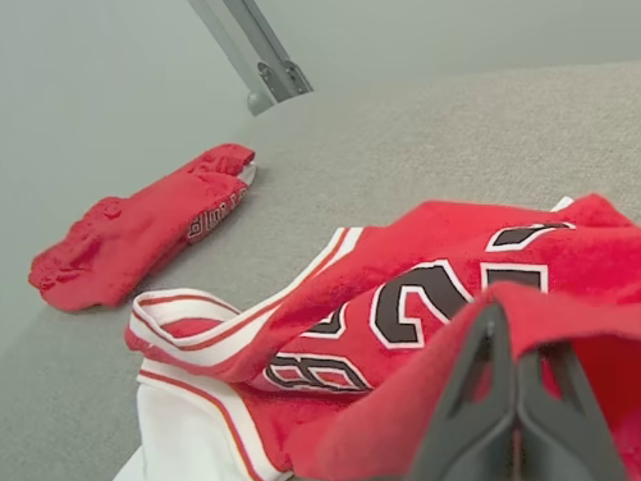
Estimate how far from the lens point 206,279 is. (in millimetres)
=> 509 mm
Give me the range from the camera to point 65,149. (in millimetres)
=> 1023 mm
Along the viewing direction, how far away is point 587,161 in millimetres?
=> 371 mm
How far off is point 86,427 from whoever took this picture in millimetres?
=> 472 mm
